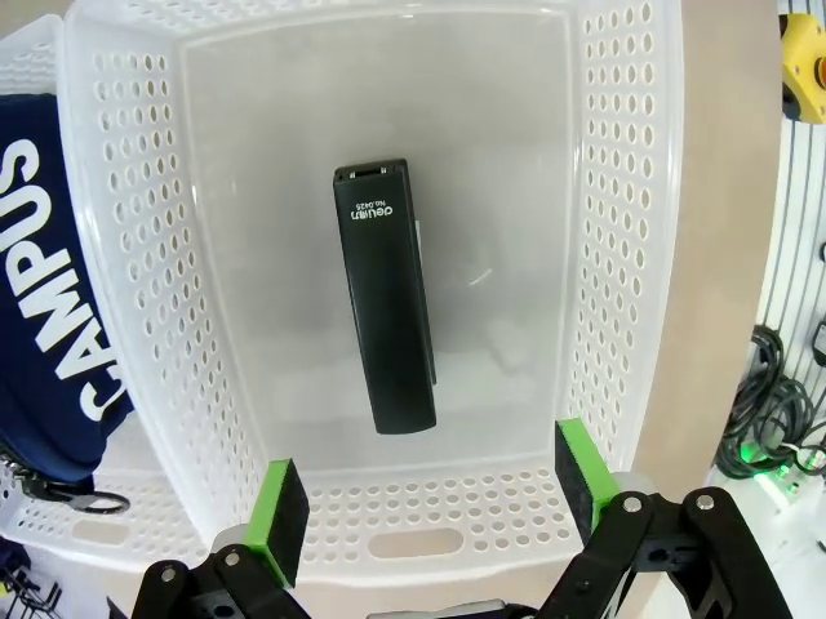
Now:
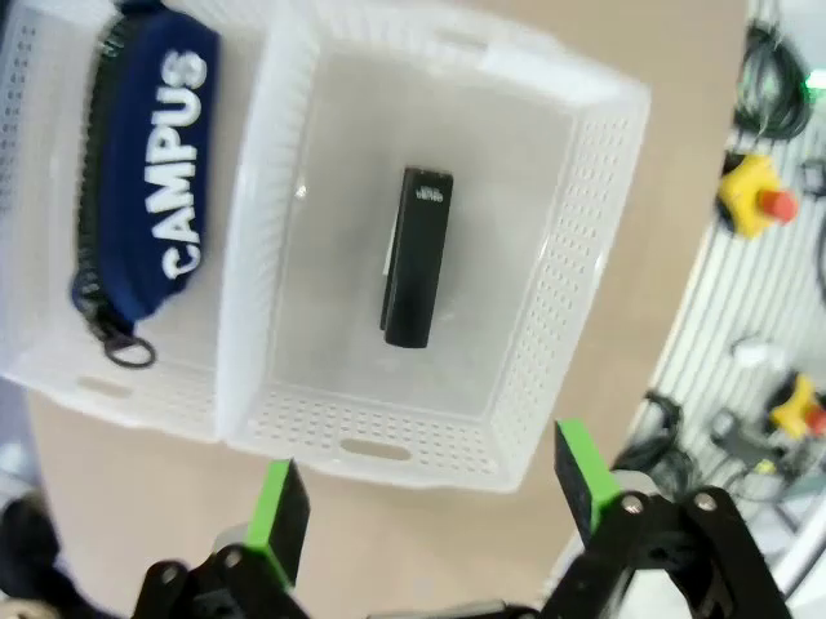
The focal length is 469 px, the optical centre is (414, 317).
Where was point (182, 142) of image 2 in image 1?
[46, 250]
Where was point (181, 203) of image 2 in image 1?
[78, 320]
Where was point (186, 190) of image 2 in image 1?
[77, 302]
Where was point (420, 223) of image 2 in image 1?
[368, 256]
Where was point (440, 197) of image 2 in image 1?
[388, 208]
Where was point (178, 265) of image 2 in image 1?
[97, 401]
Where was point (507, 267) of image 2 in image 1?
[530, 261]
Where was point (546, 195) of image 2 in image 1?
[557, 143]
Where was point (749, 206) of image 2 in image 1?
[811, 81]
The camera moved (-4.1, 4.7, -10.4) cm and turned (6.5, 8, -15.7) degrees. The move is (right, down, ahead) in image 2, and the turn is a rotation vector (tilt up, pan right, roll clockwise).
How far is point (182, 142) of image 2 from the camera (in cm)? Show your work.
Match in image 1: (46, 250)
Lens distortion: too large to triangulate
Depth ≈ 25.9 cm
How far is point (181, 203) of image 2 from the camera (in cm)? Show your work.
Match in image 1: (78, 320)
Lens distortion: too large to triangulate
Depth ≈ 27.5 cm
